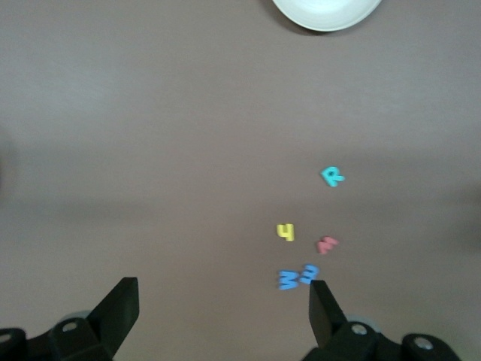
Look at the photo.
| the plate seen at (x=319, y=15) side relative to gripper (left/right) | right |
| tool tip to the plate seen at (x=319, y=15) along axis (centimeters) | 31.1 |
